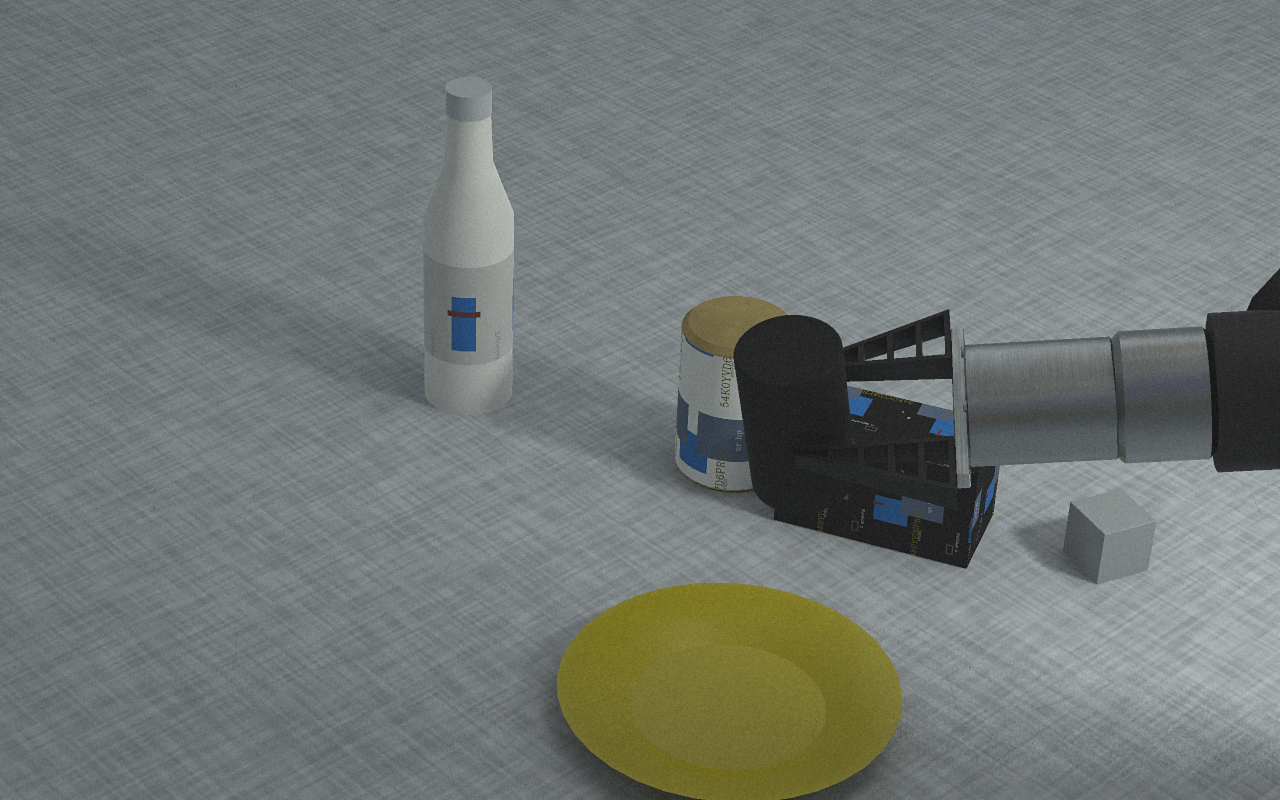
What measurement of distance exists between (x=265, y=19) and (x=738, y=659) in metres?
0.964

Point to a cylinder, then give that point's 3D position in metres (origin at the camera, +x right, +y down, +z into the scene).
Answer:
(792, 408), at (0.064, 0.004, 1.099)

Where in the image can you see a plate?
(729, 692)

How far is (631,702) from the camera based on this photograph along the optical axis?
4.985 ft

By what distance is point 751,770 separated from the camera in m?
1.472

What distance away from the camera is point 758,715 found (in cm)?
151.4

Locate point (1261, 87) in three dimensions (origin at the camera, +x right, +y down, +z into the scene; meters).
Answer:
(0.534, -0.268, 2.251)

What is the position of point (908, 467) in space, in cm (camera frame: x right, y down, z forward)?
(16.7, 4.2, 162.5)

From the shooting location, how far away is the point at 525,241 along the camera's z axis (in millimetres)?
1979

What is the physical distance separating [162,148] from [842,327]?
580mm

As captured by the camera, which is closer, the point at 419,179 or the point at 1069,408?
the point at 1069,408

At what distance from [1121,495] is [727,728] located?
12.69 inches

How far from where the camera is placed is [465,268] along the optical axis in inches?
67.45

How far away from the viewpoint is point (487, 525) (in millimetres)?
1669

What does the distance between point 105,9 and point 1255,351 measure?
57.28 inches

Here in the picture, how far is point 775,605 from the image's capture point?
62.37 inches

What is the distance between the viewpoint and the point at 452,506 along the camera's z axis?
1685mm

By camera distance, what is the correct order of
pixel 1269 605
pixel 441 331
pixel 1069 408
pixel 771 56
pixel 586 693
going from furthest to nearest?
1. pixel 771 56
2. pixel 441 331
3. pixel 1269 605
4. pixel 586 693
5. pixel 1069 408

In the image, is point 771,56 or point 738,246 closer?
point 738,246
